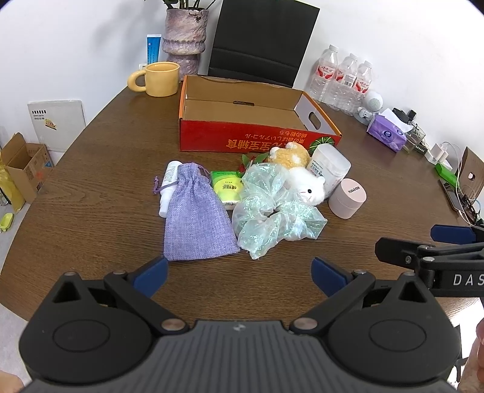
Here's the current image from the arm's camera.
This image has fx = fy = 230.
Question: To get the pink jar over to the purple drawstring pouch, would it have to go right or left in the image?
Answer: left

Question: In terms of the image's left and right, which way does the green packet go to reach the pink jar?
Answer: right

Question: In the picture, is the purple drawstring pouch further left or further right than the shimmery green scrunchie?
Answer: left

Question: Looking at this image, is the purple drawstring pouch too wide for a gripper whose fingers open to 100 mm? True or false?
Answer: false

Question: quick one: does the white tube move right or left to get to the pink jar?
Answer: right

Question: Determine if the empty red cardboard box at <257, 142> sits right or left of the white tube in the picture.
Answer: right

